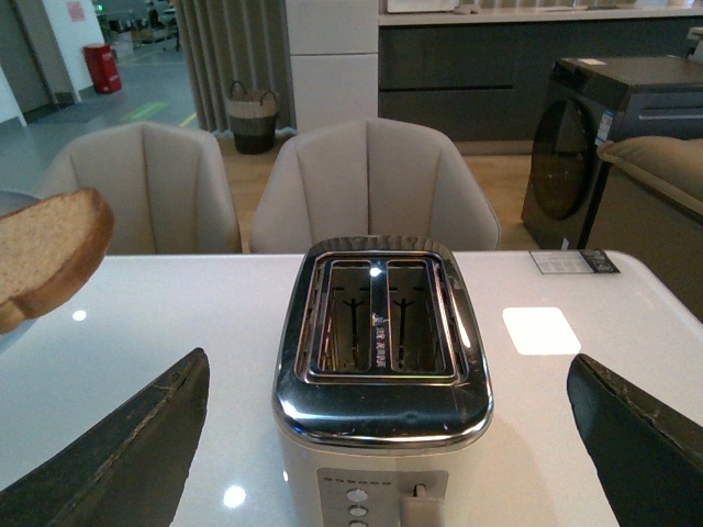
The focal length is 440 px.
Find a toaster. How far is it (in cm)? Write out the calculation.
Pixel: (381, 397)
Endpoints: (275, 381), (489, 381)
Apparent size = 489 − 275 = 214 px
True size ≈ 14.3 cm
Distance from the camera = focal length × true size ÷ apparent size = 440 × 14.3 ÷ 214 = 29.4 cm
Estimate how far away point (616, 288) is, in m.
0.701
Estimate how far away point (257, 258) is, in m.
0.800
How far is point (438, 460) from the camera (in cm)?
26.2
